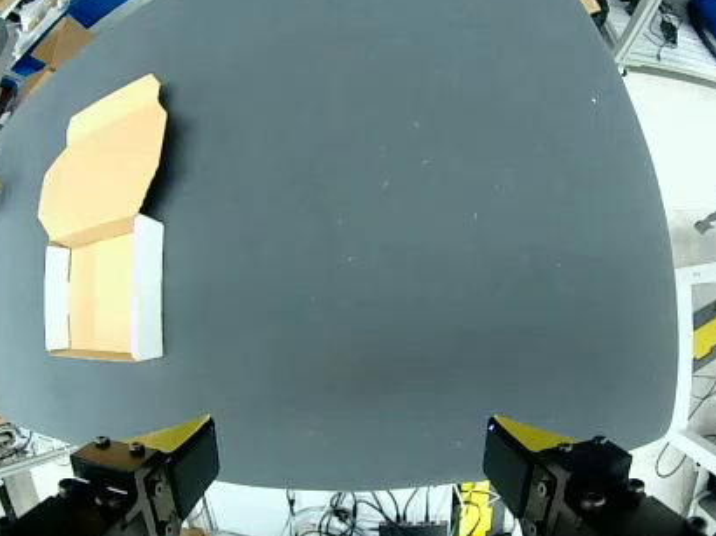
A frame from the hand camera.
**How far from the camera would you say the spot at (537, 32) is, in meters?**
Looks like 0.280 m.

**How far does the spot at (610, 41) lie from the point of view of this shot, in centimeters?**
Estimated at 84.5 cm.

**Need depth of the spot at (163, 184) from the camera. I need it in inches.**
14.1 in.

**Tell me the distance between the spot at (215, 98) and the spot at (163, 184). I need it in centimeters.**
~11.0 cm

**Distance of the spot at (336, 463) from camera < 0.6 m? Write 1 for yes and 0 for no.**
1

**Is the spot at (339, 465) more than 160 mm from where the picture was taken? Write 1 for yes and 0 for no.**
1

